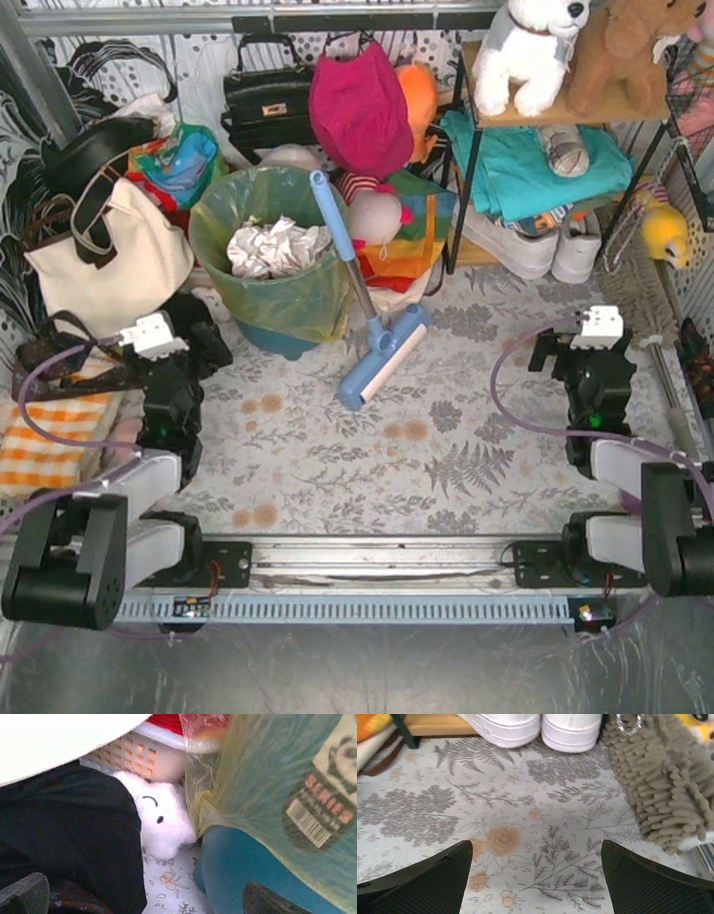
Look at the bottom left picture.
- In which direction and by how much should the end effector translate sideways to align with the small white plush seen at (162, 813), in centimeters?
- Right: 1.2 cm
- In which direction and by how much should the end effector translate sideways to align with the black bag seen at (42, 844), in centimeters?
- Left: 6.5 cm
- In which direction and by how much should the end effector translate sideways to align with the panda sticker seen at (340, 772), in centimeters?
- Right: 7.7 cm
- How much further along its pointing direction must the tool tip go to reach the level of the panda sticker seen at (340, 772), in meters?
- About 0.028 m
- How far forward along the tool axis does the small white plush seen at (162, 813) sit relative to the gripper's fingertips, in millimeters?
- About 126 mm
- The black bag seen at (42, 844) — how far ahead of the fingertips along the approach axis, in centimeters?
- About 5.5 cm
